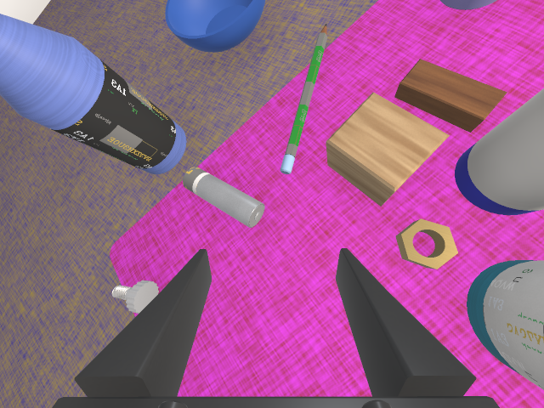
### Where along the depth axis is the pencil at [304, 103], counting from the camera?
around 17.7 centimetres

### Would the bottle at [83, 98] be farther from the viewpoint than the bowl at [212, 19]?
no

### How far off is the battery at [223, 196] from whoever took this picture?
around 16.3 centimetres

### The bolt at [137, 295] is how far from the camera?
around 16.4 centimetres

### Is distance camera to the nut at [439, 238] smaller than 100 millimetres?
no

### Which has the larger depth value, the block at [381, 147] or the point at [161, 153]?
the point at [161, 153]

